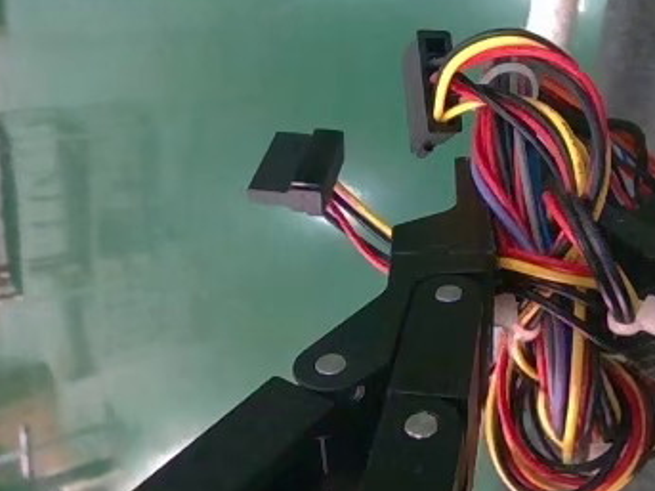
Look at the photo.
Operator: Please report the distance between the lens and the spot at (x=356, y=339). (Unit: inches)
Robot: About 4.7 inches from the camera.
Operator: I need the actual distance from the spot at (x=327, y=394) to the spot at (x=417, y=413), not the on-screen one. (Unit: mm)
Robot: Roughly 13 millimeters in a straight line.
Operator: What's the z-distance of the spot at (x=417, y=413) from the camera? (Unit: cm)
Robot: Its depth is about 10.2 centimeters.
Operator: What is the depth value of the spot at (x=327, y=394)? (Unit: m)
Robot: 0.109 meters.
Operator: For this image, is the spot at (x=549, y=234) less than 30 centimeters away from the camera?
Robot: Yes
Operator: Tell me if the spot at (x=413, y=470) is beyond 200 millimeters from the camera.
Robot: No
